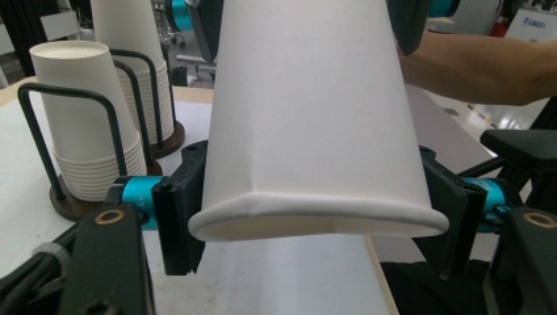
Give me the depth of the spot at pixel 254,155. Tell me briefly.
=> Its depth is about 6.7 cm.
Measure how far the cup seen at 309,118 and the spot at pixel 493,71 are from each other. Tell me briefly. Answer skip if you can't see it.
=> About 34.8 cm.
